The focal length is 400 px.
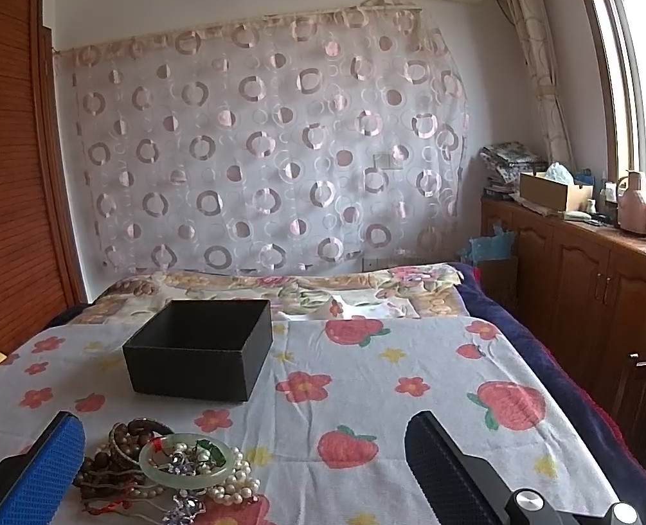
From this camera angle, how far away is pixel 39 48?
40.78 inches

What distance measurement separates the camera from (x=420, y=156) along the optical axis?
2155 millimetres

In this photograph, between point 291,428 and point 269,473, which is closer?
point 269,473

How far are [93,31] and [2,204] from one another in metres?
1.611

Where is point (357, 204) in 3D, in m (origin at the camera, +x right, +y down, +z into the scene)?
(0.201, -0.330, 2.230)

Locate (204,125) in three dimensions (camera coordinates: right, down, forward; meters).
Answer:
(-0.627, -0.778, 2.052)

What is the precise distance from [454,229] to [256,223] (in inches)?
45.85

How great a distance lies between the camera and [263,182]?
2.164 metres

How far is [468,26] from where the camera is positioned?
6.518 ft

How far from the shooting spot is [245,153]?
6.939 ft

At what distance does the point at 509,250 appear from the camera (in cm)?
187.7

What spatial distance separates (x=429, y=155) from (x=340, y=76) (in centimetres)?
65.0

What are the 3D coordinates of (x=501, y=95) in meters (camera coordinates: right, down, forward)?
(1.130, -1.026, 2.101)

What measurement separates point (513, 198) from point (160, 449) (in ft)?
6.880

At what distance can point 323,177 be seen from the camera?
7.153 feet

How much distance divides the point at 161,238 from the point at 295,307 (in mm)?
1292

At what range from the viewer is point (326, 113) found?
6.843 feet

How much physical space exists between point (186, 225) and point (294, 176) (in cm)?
68.6

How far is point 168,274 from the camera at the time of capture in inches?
60.84

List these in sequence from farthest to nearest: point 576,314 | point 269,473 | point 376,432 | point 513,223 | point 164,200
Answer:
point 164,200 → point 513,223 → point 576,314 → point 376,432 → point 269,473

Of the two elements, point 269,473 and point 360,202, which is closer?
point 269,473

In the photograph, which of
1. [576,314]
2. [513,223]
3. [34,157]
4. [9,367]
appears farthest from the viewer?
[513,223]

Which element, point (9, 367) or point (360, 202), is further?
point (360, 202)
